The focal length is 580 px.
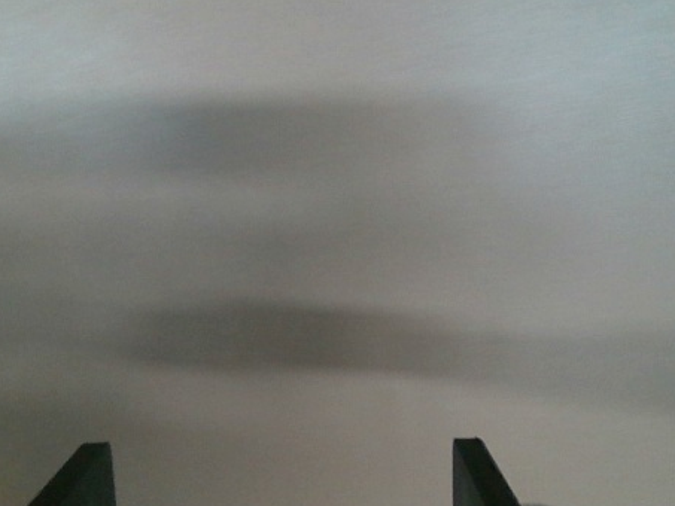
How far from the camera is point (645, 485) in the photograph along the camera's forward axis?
0.813 feet

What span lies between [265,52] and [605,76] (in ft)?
0.42

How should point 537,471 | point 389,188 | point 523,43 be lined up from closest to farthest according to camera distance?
point 523,43, point 389,188, point 537,471

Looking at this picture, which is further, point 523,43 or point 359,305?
point 359,305

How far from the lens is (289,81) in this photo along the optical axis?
0.23 meters

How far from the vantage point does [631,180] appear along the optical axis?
216 mm

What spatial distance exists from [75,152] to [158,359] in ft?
0.33

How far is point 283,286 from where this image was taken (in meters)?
0.25

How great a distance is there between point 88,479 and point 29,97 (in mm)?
182

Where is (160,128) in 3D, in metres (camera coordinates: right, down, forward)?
(-0.075, -0.052, 0.240)

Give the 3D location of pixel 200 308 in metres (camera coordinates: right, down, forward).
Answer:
(-0.062, 0.025, 0.259)

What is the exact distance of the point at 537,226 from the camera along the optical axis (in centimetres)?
22.6

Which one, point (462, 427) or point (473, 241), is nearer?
point (473, 241)

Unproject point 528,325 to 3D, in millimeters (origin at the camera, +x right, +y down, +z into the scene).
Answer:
(78, 29, 237)

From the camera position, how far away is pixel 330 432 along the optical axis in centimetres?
26.5

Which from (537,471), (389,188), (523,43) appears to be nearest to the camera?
(523,43)

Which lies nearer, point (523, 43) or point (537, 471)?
point (523, 43)

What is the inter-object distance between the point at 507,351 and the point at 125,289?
171mm

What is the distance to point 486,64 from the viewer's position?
21.3 cm

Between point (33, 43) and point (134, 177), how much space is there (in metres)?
0.07

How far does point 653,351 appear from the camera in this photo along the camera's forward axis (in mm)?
232

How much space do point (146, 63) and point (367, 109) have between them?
9.3cm

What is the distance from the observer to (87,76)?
0.24m
